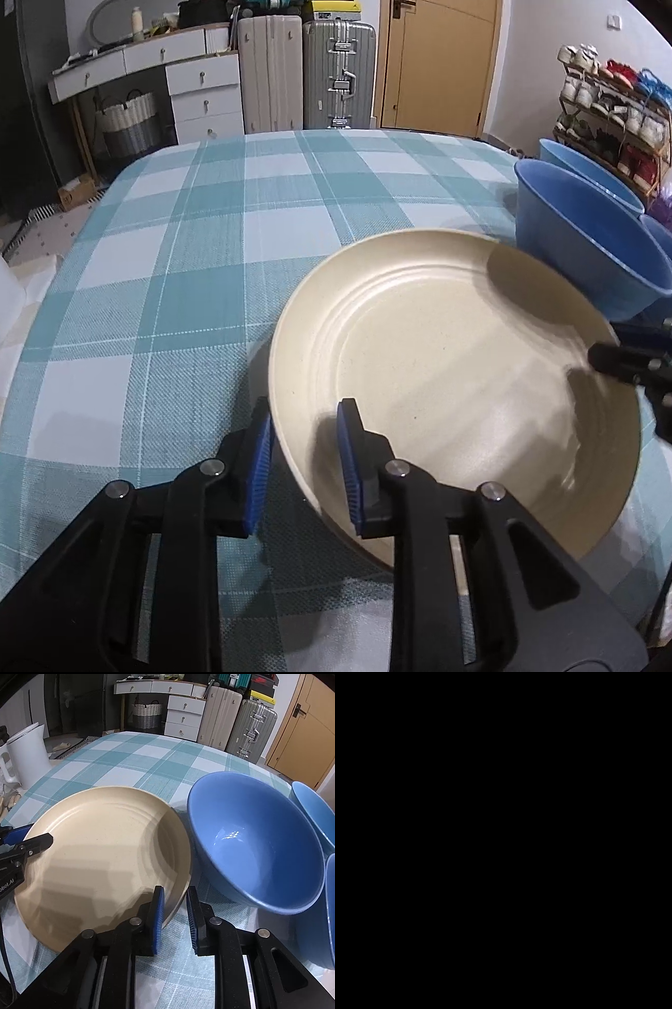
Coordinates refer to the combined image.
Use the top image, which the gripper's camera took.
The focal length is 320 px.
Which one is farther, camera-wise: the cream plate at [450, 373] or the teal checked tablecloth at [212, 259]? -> the teal checked tablecloth
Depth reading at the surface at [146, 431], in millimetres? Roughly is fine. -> 148 mm
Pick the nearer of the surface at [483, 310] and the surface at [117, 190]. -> the surface at [483, 310]
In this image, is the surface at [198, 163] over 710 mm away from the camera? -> no
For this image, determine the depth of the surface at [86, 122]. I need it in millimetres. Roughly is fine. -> 1174 mm
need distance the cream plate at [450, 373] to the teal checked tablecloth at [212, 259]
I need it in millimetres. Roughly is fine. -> 199 mm
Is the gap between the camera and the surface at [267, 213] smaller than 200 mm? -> no
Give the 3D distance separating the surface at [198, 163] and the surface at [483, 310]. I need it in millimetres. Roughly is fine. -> 411 mm
